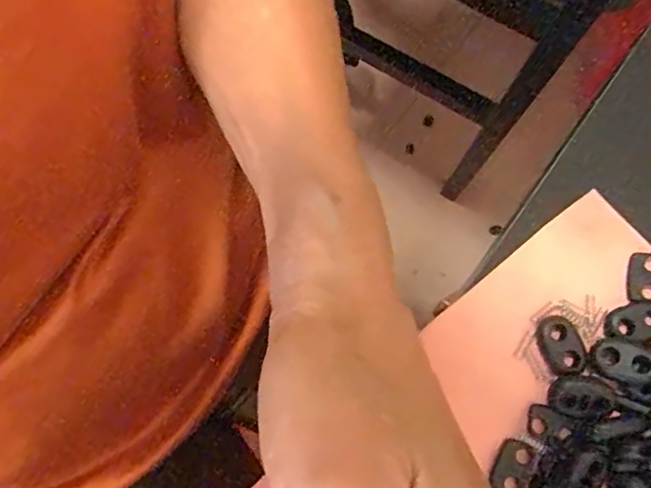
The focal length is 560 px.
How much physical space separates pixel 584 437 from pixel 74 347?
0.237 m

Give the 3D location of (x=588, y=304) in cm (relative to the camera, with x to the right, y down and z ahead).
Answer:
(9.7, 2.2, 20.6)

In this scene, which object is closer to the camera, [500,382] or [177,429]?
[500,382]

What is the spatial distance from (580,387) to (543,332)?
0.073 feet

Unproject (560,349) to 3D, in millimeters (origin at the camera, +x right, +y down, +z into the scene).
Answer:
(85, 38, 202)

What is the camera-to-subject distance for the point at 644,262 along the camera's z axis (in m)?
0.206

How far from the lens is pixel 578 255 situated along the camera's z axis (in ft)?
0.687

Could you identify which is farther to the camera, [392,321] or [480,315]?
[480,315]

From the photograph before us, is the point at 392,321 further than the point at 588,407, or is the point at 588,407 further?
the point at 588,407

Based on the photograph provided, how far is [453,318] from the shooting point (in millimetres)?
206

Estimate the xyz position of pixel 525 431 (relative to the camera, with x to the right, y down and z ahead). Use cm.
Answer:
(7.0, 6.6, 19.6)

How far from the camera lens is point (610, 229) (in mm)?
208

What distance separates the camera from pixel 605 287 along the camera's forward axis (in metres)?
0.207

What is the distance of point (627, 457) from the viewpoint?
0.608ft

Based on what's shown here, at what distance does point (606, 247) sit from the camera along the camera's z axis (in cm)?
20.8

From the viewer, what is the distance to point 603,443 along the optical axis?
0.618 feet

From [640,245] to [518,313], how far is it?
0.169 ft

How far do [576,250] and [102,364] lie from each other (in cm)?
23.5

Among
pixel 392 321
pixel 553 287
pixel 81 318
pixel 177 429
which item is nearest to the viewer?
pixel 392 321

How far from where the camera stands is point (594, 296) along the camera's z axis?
0.207 meters

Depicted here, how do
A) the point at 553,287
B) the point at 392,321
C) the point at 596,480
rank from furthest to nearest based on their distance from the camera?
the point at 553,287
the point at 596,480
the point at 392,321

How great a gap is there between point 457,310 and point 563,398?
47mm

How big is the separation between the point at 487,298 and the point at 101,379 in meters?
0.204
